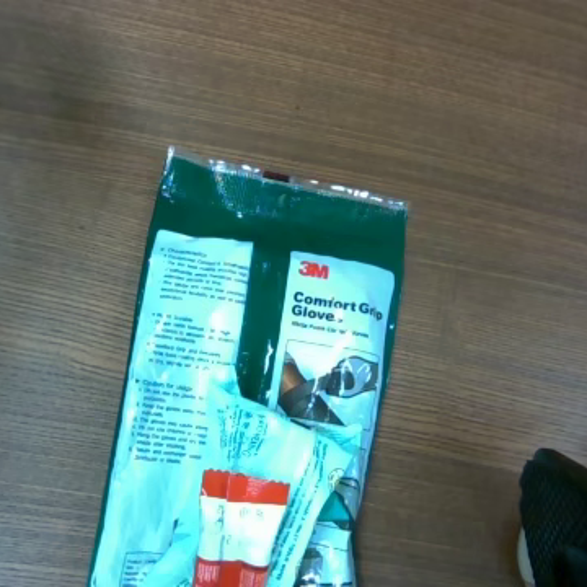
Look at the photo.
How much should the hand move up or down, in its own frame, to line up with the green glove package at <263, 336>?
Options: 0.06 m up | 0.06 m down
0.06 m down

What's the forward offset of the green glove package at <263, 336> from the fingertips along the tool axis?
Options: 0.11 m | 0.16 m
0.16 m

